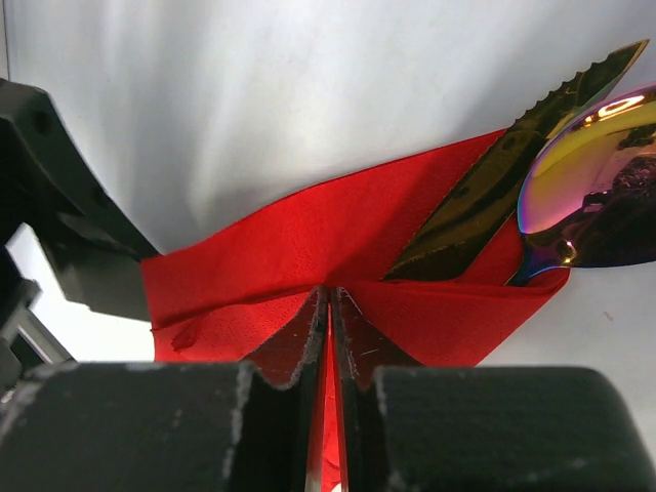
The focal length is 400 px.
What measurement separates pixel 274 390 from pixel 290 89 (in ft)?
0.369

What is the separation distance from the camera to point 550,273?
10.8cm

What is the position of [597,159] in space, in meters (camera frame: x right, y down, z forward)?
(0.062, -0.021, 0.092)

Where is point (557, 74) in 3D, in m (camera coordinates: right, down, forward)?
(0.053, -0.041, 0.094)

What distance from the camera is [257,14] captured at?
0.418 ft

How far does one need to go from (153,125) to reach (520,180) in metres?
0.146

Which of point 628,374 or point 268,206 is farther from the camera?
point 268,206

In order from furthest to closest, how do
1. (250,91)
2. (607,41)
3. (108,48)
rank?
1. (108,48)
2. (250,91)
3. (607,41)

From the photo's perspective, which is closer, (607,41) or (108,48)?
(607,41)

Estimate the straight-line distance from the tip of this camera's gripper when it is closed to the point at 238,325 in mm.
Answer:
40

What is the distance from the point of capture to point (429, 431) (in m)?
0.031

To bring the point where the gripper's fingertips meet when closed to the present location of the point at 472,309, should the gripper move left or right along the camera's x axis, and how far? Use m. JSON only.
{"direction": "right", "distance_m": 0.043}

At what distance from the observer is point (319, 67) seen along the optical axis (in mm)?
124

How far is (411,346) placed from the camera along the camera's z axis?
0.446 ft

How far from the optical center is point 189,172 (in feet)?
0.557

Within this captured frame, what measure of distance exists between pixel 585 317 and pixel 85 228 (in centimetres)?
16.9

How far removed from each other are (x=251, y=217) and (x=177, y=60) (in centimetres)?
6.7

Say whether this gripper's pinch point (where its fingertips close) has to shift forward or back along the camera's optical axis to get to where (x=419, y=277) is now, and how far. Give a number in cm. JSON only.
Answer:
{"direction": "back", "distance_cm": 2.1}

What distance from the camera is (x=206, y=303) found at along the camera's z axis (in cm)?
16.4

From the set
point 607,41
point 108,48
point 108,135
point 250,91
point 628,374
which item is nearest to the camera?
point 607,41

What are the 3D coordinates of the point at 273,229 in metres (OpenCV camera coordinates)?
(-0.021, -0.007, 0.145)

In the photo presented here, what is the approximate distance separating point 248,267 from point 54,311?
0.775 feet

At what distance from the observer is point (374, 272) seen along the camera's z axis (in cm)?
13.6

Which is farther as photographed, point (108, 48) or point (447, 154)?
point (108, 48)

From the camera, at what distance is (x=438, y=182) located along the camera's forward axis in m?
0.115

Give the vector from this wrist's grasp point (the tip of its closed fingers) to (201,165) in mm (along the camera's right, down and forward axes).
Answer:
(-53, -51, 15)

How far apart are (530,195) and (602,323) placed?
0.042 meters
